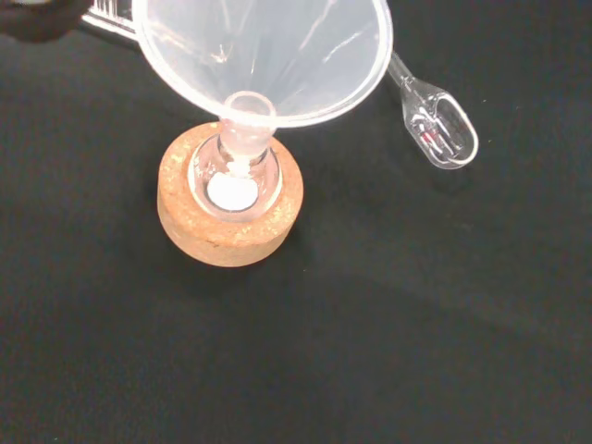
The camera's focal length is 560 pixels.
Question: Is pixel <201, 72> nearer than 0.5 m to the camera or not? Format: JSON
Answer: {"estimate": true}

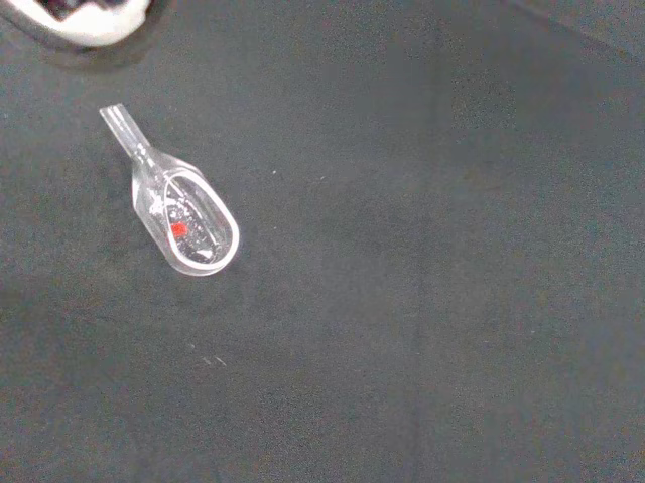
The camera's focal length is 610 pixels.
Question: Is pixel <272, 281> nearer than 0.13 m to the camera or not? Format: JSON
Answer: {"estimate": false}

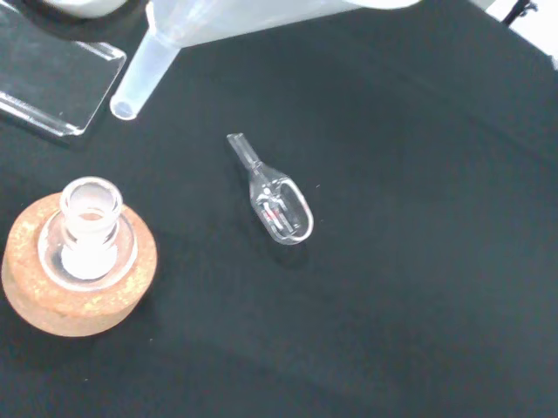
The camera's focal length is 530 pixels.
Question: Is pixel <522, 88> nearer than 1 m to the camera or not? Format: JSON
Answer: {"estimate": true}

